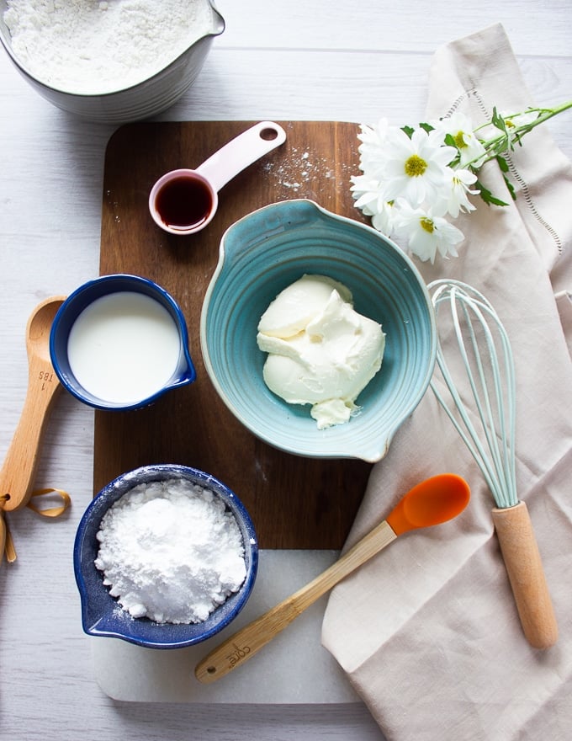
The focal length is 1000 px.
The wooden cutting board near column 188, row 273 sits 67.5 centimeters from the camera.
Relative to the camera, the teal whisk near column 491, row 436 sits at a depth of 65.5 centimeters.
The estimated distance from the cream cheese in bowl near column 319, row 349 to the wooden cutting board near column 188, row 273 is 11.3 centimeters.
